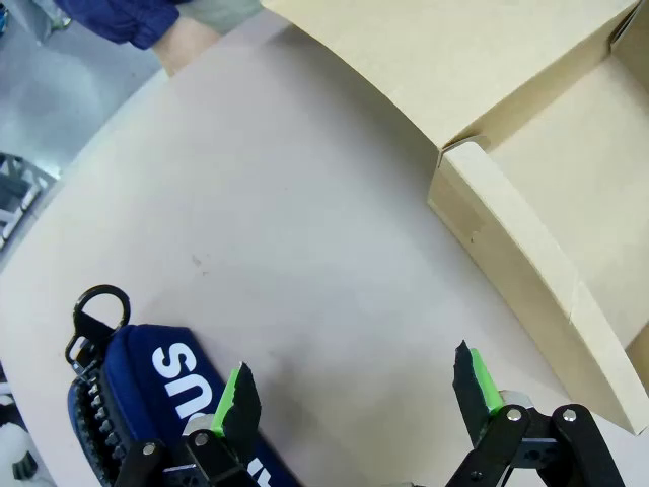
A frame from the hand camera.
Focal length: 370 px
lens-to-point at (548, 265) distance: 14.4 cm
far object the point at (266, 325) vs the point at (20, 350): the point at (20, 350)
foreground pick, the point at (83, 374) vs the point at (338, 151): the point at (83, 374)
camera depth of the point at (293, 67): 28.2 cm
